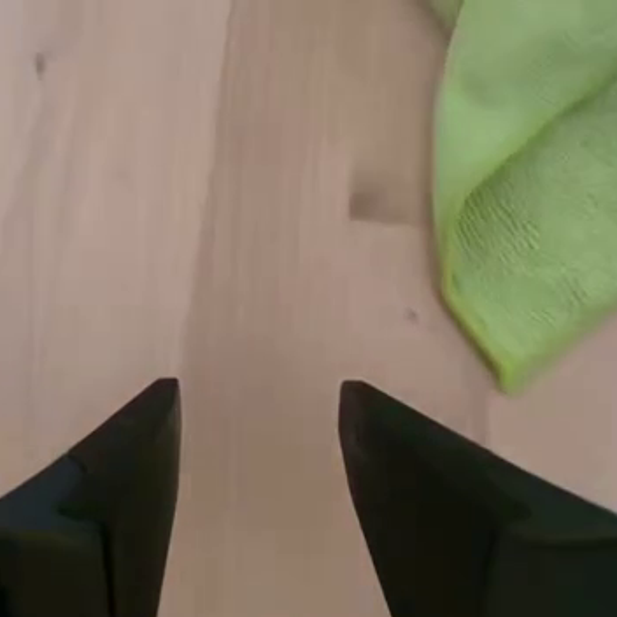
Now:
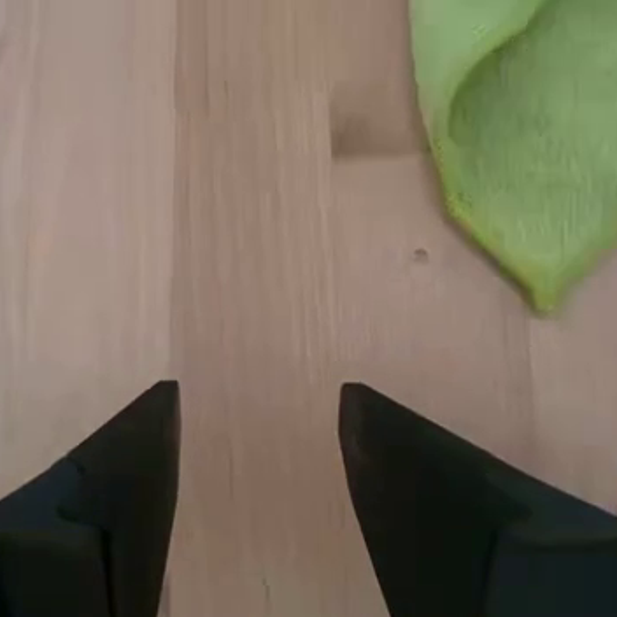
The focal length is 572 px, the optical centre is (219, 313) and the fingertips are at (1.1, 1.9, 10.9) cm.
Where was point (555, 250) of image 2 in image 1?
[522, 333]
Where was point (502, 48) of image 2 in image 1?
[510, 159]
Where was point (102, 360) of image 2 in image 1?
[120, 358]
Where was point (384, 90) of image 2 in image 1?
[402, 168]
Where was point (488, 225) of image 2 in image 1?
[472, 306]
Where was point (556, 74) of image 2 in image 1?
[548, 189]
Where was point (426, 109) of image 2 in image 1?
[438, 195]
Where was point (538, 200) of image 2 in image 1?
[517, 289]
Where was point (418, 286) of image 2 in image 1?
[407, 341]
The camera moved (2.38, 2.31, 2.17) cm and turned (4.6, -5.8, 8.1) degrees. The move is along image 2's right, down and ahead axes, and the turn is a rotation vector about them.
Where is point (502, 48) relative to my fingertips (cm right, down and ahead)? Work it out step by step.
In image 1: (510, 159)
Lens distortion: small
Without the rotation = (510, 159) rotated by (-4.6, 5.8, -8.1) degrees = (557, 155)
Parallax in y = 155 - 48 = 107 px
Pixels from centre = 155 - 313 = -158 px
Depth = (focal length * move down - pixels from centre * move ahead) / parallax = (572 * 2.31 - (-158) * 2.17) / 107 = (1321.32 - (-342.86)) / 107 = 1664.18 / 107 = 15.6 cm
Right of the camera ~ 7.9 cm
Down from the camera ~ -7.3 cm
From the fingertips = (right, down, depth) - fingertips = (7.9, -7.3, 15.6) - (1.1, 1.9, 10.9) = (6.8, -9.2, 4.7) cm
Is that point where the fingertips would close? no
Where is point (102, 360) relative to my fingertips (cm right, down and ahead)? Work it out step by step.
In image 1: (120, 358)
Lens distortion: small
Without the rotation = (120, 358) rotated by (-4.6, 5.8, -8.1) degrees = (188, 413)
Parallax in x = 188 - 102 = 86 px
Pixels from centre = 188 - 219 = -31 px
Depth = (focal length * move right - pixels from centre * move ahead) / parallax = (572 * 2.38 - (-31) * 2.17) / 86 = (1361.36 - (-67.27)) / 86 = 1428.63 / 86 = 16.6 cm
Right of the camera = (x - centre x) * depth / focal length = (102 - 219) * 16.6 / 572 = -3.4 cm
Down from the camera = (y - centre y) * depth / focal length = (360 - 313) * 16.6 / 572 = 1.4 cm
From the fingertips = (right, down, depth) - fingertips = (-3.4, 1.4, 16.6) - (1.1, 1.9, 10.9) = (-4.5, -0.5, 5.7) cm
Is that point where the fingertips would close? no
